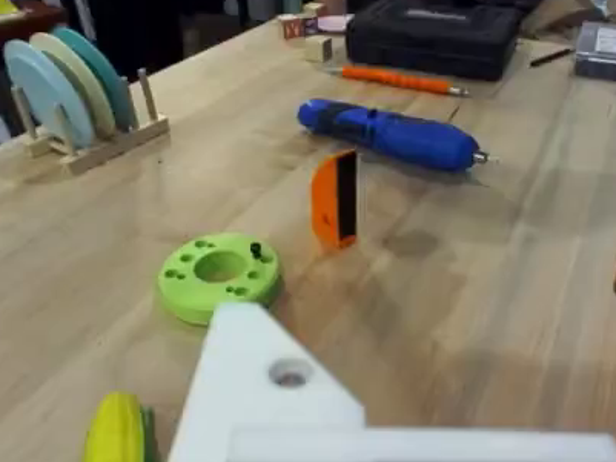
From where this photo was taken, how far away is the spot at (604,241)? Answer: 0.456 m
What's the depth of the spot at (500,327) in this frame? Answer: 0.385 m
How far would I have to move to get from the spot at (604,241) to the spot at (410,177) in a straight line? Answer: 0.191 m
